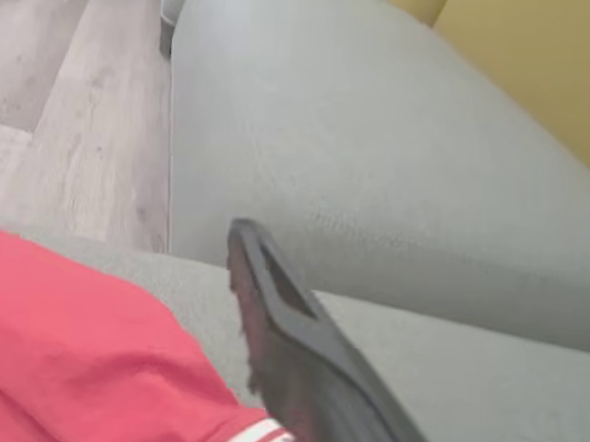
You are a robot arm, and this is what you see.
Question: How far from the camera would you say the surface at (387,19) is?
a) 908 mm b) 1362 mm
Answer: b

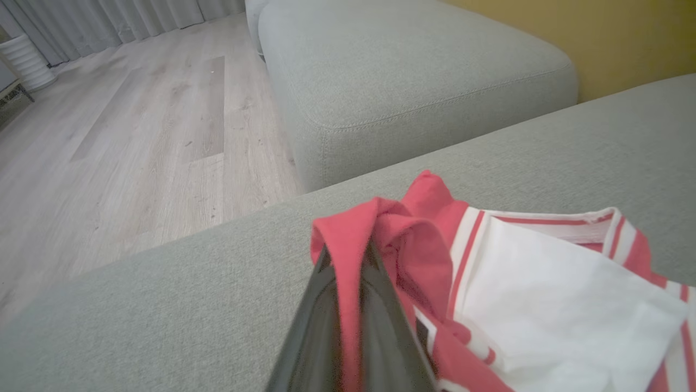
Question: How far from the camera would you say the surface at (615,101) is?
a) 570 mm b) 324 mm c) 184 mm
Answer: b

